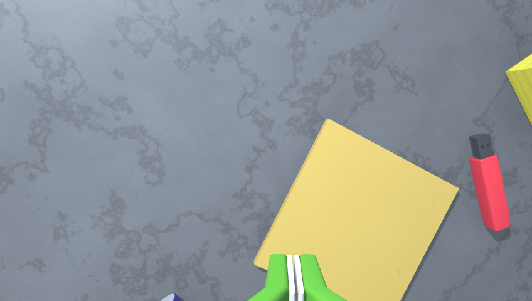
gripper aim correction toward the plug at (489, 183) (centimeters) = 10.9 right / 1.0 up
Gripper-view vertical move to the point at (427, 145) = up
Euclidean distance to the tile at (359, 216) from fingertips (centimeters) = 6.2
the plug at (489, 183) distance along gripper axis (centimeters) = 5.7
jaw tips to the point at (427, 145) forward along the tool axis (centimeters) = 6.7
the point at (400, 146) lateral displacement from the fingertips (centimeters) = 6.2 right
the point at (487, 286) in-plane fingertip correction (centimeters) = 11.9 right / 5.5 down
